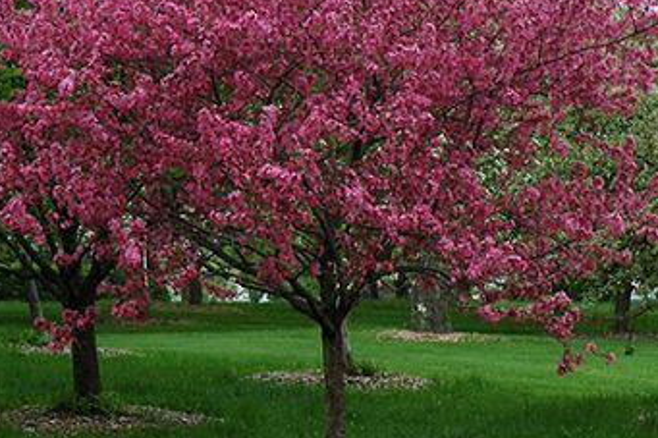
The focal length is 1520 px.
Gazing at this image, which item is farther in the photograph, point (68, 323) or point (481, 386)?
point (481, 386)

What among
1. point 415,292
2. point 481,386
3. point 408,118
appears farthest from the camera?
point 415,292

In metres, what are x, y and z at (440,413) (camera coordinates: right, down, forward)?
(1.23, 2.13, 16.84)

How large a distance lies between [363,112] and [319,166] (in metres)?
0.74

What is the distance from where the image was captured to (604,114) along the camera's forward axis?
14.6 m

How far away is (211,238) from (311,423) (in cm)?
416

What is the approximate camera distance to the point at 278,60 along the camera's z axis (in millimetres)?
11506

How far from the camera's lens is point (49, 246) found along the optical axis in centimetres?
1644

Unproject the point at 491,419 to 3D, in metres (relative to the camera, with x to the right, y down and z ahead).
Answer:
(1.72, 2.12, 16.28)

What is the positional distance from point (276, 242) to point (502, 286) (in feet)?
6.46

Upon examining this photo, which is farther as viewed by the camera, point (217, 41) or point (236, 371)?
point (236, 371)

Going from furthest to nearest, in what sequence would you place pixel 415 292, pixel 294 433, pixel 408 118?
pixel 415 292 > pixel 294 433 > pixel 408 118

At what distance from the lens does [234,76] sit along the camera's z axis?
11356 millimetres

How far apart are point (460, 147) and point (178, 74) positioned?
226 cm

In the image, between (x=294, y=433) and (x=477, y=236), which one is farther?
(x=294, y=433)

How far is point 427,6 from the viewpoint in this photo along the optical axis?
11699 mm

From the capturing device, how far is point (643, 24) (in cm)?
1180

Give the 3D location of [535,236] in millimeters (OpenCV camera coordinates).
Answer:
(1666, 138, 12341)

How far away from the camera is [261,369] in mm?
21543

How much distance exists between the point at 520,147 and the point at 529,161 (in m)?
0.58

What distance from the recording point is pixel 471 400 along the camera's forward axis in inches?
711

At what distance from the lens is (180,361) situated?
21.8 metres

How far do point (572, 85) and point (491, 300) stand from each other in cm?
179
